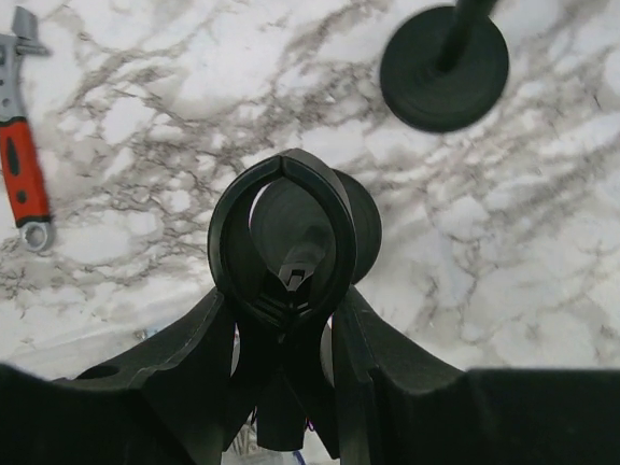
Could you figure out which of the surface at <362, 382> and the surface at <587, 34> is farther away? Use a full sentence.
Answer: When the surface at <362, 382> and the surface at <587, 34> are compared by camera distance, the farther is the surface at <587, 34>.
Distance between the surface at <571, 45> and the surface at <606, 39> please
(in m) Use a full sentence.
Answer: Measured in 3D, the distance from the surface at <571, 45> to the surface at <606, 39> is 0.028 m.
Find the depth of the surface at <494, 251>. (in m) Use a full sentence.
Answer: The surface at <494, 251> has a depth from the camera of 0.372 m.
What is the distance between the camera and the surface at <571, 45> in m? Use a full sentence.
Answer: The camera depth at the surface at <571, 45> is 0.363 m.
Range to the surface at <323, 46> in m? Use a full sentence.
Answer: The range from the camera to the surface at <323, 46> is 0.389 m.
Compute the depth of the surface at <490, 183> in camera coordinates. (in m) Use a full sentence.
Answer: Relative to the camera, the surface at <490, 183> sits at a depth of 0.372 m.
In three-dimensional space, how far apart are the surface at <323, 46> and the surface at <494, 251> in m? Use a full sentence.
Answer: The direct distance between the surface at <323, 46> and the surface at <494, 251> works out to 0.241 m.
